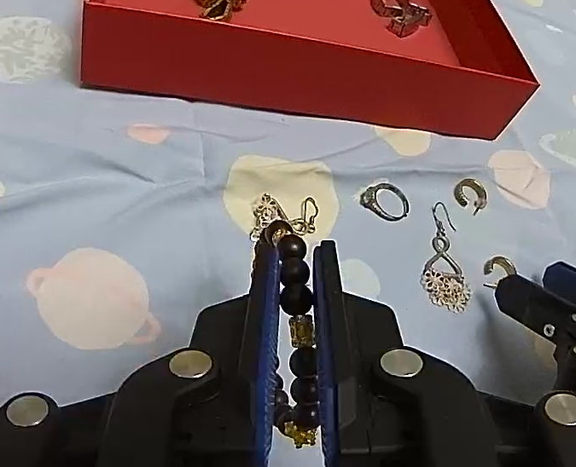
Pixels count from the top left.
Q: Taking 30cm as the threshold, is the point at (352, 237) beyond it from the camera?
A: No.
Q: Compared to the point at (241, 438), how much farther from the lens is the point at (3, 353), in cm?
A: 9.1cm.
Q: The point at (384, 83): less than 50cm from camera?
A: Yes.
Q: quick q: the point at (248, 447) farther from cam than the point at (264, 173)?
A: No.
